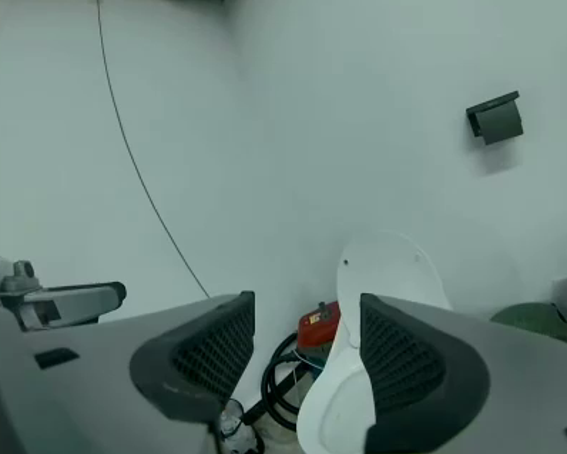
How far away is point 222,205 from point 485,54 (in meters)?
1.287

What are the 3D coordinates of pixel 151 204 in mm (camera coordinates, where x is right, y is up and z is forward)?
(-568, 82, 858)

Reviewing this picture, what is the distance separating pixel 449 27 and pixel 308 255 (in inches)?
53.23

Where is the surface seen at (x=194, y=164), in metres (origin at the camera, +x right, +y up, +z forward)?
(-0.442, 0.296, 0.993)

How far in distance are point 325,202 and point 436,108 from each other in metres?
0.702

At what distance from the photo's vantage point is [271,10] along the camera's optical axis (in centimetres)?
92.0

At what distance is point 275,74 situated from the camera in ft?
3.546

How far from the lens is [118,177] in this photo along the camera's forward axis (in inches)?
30.58

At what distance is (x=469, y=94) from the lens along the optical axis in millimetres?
509

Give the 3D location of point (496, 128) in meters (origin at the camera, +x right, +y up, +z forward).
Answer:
(0.658, 0.277, 0.438)

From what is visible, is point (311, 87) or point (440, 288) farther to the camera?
point (311, 87)

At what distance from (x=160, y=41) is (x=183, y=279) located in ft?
4.243

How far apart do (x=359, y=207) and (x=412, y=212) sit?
0.254 m

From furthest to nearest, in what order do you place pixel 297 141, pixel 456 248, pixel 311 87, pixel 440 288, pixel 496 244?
pixel 297 141 > pixel 311 87 > pixel 456 248 > pixel 496 244 > pixel 440 288

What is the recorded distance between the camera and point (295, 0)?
79.5 centimetres

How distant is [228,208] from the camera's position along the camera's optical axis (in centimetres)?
109.0

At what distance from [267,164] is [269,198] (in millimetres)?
219

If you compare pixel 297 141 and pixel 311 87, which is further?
pixel 297 141

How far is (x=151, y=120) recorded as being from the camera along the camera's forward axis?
2.846 ft

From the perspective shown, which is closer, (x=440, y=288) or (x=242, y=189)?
(x=440, y=288)

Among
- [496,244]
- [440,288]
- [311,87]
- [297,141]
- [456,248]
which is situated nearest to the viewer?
[440,288]

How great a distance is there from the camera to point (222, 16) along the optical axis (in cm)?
116.0

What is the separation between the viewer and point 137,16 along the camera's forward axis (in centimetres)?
77.1
